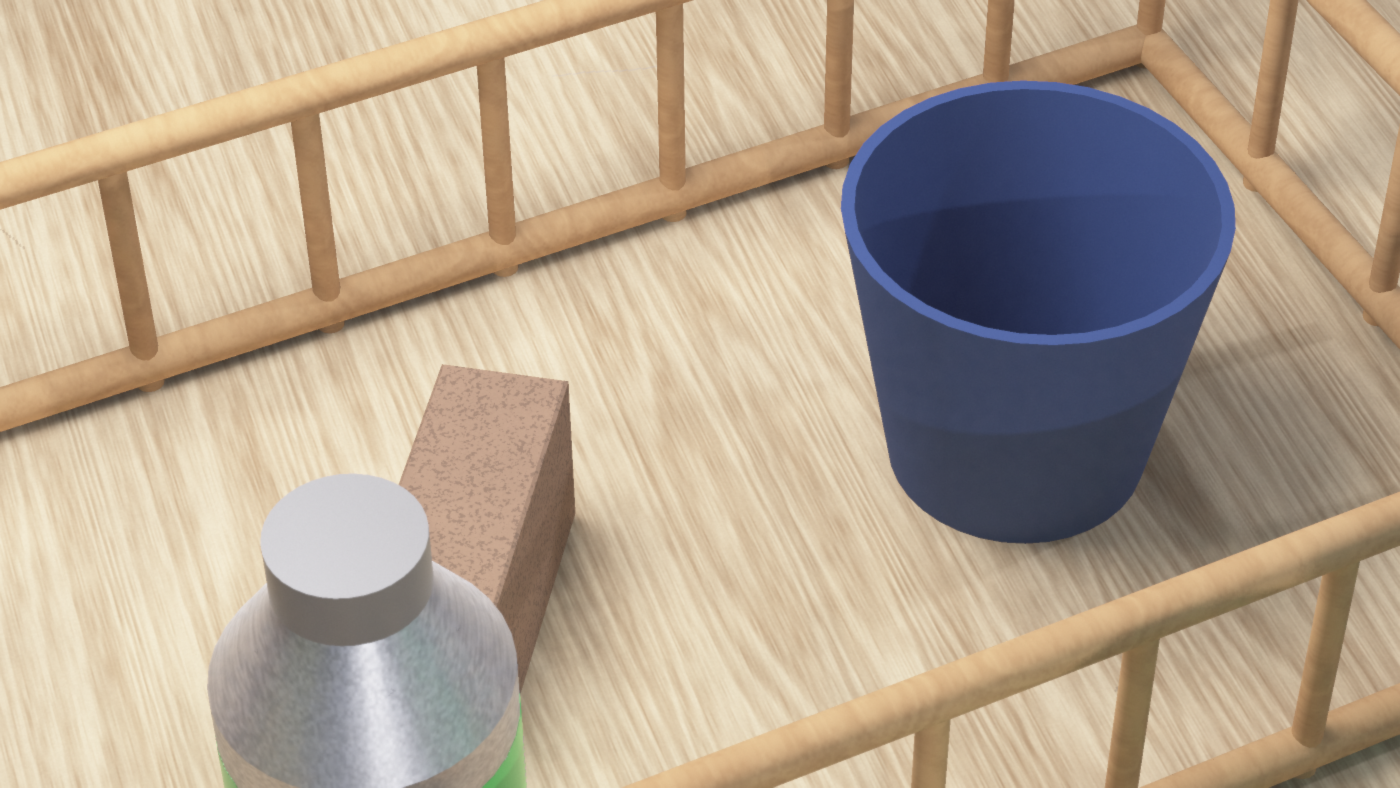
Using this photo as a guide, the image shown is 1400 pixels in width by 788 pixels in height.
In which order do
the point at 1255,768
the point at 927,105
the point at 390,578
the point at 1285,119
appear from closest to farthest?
the point at 390,578
the point at 1255,768
the point at 927,105
the point at 1285,119

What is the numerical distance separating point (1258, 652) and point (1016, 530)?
0.061 meters

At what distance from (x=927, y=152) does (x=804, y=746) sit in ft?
0.604

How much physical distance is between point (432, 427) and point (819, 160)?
6.42 inches

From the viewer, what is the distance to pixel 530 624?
70.1 cm

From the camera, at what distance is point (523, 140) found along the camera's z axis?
0.832 meters

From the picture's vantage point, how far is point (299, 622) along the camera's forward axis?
56.5 centimetres

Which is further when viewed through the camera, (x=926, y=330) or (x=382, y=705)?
(x=926, y=330)

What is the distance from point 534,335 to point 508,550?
0.393 ft

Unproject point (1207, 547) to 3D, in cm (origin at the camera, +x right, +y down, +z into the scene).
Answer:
(11.6, 3.5, 73.0)

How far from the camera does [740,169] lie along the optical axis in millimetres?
807

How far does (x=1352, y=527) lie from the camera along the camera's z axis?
2.063 feet

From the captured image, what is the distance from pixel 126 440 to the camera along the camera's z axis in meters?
0.757

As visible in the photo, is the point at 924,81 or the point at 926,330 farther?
the point at 924,81

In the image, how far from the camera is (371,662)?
0.569m

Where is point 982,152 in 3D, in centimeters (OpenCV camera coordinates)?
(6.5, -5.6, 73.4)

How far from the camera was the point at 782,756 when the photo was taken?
59.1cm
